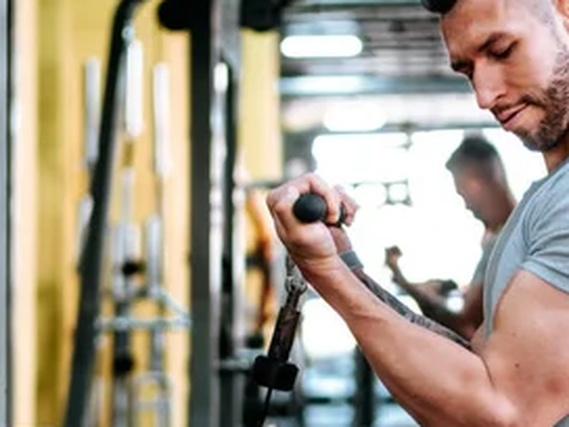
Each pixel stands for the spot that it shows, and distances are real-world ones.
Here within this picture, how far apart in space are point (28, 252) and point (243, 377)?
2.82 ft

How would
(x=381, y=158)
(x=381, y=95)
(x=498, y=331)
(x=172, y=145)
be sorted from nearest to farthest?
(x=498, y=331) → (x=381, y=158) → (x=172, y=145) → (x=381, y=95)

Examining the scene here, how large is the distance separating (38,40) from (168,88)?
907 millimetres

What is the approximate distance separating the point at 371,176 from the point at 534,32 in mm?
2601

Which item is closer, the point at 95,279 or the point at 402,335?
the point at 402,335

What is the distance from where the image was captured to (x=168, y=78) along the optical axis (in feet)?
17.0

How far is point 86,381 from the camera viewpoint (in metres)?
3.37

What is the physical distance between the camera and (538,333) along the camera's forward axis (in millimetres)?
1049

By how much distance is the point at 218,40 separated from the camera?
3.32 m

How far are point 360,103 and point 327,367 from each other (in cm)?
267

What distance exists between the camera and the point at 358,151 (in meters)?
4.21

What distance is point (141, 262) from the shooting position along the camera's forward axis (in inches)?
173

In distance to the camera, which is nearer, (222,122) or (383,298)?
(383,298)

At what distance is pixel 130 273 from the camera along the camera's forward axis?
4323 mm

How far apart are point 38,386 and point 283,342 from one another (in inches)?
118

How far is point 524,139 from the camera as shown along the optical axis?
1.28m

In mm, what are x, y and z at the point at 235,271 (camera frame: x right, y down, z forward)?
(-156, 185, 3726)

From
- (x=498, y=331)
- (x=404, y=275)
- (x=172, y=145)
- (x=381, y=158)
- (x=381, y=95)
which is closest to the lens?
(x=498, y=331)

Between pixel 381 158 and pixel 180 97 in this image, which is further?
pixel 180 97

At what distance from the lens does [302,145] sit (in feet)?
26.1

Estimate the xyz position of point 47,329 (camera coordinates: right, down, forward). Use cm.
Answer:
(-86, 42, 430)

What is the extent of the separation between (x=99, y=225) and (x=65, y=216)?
111 cm

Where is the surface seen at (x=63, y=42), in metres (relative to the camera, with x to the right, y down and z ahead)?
(-0.81, -0.63, 4.44)
